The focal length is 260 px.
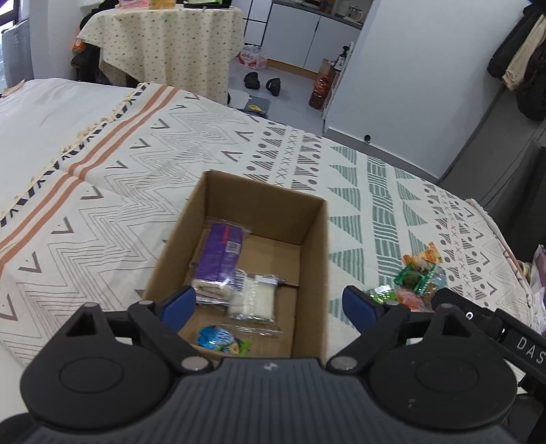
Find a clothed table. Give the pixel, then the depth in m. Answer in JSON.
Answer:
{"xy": [163, 40], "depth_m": 0.554}

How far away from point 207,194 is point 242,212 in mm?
51

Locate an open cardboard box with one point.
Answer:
(312, 239)

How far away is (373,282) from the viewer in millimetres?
369

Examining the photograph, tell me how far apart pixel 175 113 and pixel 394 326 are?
62.3cm

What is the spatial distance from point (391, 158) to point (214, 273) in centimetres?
161.6

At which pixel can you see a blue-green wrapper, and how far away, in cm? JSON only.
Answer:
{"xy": [218, 337], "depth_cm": 23.4}

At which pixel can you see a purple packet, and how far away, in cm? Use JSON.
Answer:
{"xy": [220, 254], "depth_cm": 28.4}

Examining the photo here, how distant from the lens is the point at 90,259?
0.280m

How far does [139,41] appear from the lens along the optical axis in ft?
1.729

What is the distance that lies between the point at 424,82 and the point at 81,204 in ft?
5.450

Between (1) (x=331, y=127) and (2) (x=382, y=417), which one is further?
(1) (x=331, y=127)

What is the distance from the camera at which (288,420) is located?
0.136 feet

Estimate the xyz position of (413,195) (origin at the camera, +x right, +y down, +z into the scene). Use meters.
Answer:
(0.354, -0.082, 0.554)

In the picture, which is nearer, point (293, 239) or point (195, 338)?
point (195, 338)

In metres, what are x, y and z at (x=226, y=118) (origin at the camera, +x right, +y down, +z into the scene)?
(-0.106, -0.269, 0.574)

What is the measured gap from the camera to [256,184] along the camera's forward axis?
0.299 meters

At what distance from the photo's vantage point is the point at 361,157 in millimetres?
604

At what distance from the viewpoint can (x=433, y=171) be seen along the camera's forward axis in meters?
1.516

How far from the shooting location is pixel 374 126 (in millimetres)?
1443

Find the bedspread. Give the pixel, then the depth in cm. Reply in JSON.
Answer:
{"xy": [113, 191], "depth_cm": 36.9}

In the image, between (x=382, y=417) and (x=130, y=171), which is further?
(x=130, y=171)
